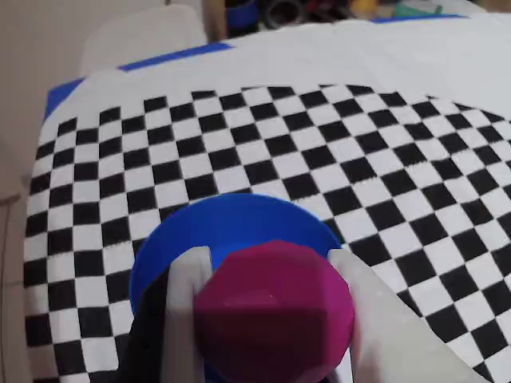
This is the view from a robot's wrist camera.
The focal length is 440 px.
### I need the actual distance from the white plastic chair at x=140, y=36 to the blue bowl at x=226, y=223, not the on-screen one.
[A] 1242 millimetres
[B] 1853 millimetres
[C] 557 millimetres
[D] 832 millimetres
D

